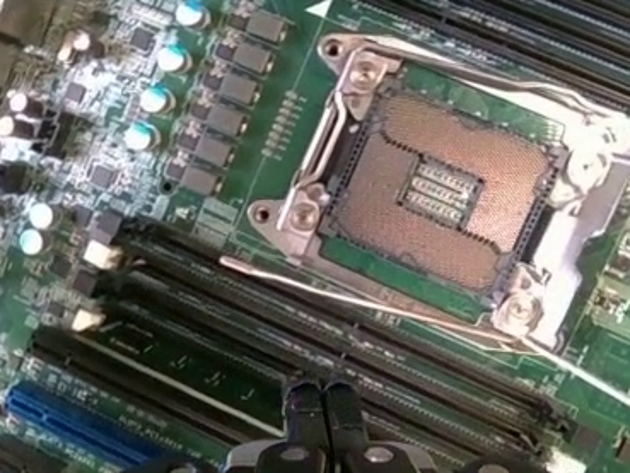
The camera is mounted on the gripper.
[request] Which vertical direction in the frame gets the blue connector over to the empty CPU socket?
[reply] up
[request] Horizontally, relative to the empty CPU socket, is the blue connector left or right in the picture?
[reply] left
[request] Quick check: is the empty CPU socket too wide for fingers that open to 10cm? (Y/N)
[reply] N
